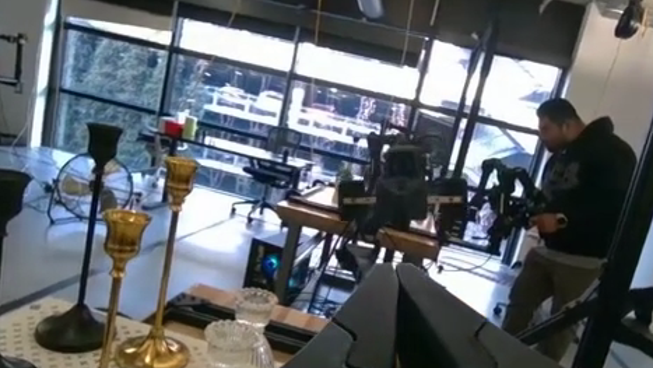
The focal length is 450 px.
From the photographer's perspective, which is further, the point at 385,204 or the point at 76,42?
the point at 76,42

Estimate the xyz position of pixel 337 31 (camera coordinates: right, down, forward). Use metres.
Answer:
(0.125, -1.576, 4.789)

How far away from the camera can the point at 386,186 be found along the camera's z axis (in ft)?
2.214

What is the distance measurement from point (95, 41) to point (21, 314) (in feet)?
18.085

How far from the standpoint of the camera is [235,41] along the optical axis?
16.341 ft

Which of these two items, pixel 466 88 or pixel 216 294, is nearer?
pixel 216 294

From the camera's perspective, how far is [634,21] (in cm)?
396.4

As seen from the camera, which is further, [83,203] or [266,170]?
[266,170]

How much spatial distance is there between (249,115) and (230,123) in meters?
0.238

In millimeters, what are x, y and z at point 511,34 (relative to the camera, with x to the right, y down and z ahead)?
(1849, -1494, 4485)

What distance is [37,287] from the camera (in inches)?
110.24

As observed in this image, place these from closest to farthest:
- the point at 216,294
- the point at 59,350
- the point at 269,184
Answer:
the point at 59,350, the point at 216,294, the point at 269,184

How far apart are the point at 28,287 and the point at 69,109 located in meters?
3.134

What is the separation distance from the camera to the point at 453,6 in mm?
4575

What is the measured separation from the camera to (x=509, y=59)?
176.97 inches

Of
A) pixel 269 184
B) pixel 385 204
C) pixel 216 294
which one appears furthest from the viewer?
pixel 269 184

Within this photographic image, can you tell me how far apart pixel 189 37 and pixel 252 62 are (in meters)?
0.748

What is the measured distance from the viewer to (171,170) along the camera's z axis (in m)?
0.413

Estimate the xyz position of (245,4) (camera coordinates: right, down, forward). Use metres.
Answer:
(-0.847, -1.885, 4.946)

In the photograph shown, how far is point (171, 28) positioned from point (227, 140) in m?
1.338

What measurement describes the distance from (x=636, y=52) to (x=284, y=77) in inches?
135.37

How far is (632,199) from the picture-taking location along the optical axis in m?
0.688

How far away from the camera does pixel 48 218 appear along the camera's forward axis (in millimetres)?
4099
